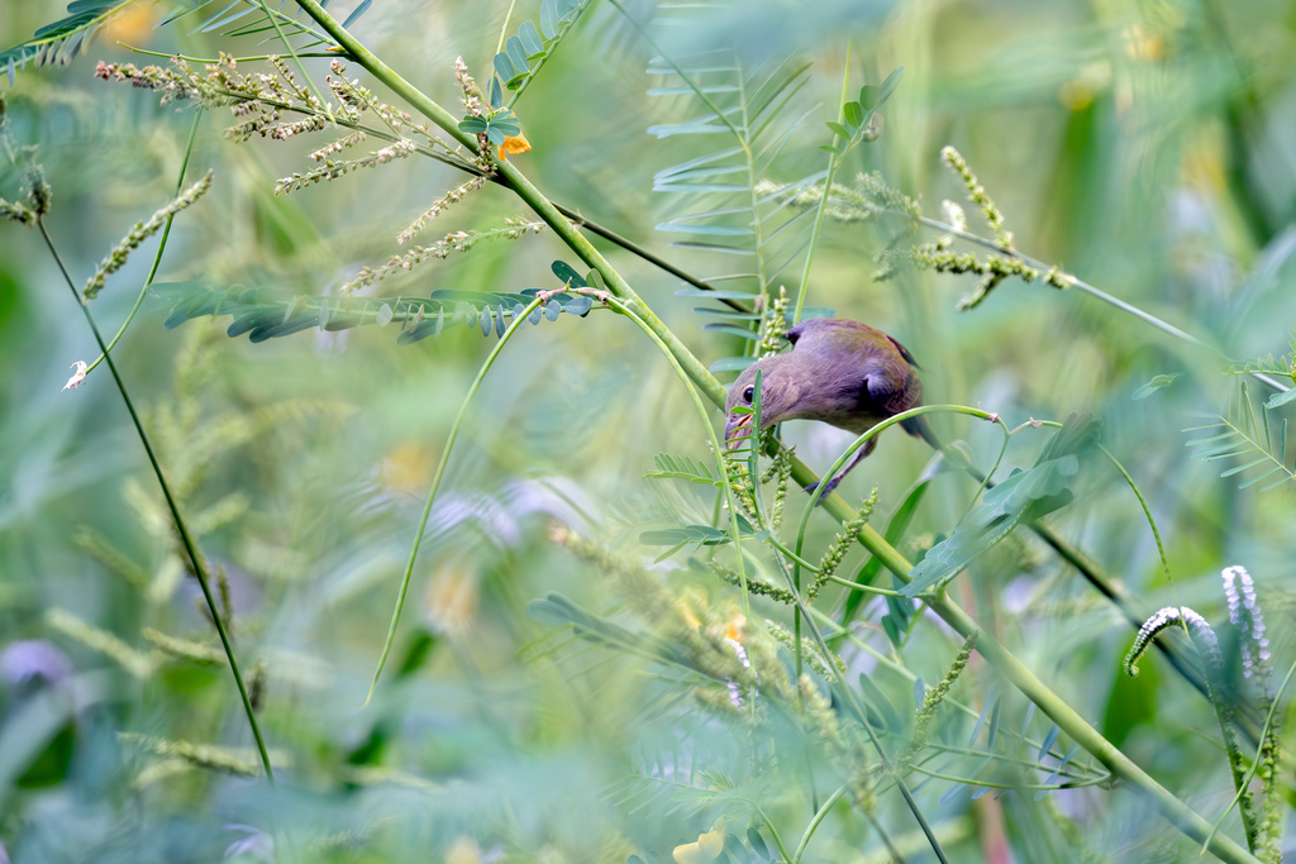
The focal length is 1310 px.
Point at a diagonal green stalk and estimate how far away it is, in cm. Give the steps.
Position in the image: (172, 509)
Edge pixels: (44, 222), (274, 781)
Size in the image = sqrt((274 - 44)^2 + (781 - 222)^2) = 604 px
Physical size: about 22.1 cm
Distance = focal length * physical size / size in the image = 1310 * 22.1 / 604 = 47.9 cm
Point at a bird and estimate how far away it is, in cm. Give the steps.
Position in the image: (830, 386)
Edge pixels: (730, 391), (919, 381)
Size in the image = sqrt((919 - 730)^2 + (391 - 381)^2) = 189 px
Physical size: about 8.3 cm
Distance = focal length * physical size / size in the image = 1310 * 8.3 / 189 = 57.5 cm
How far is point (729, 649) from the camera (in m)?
0.418
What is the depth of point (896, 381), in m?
0.572
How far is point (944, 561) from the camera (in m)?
0.398
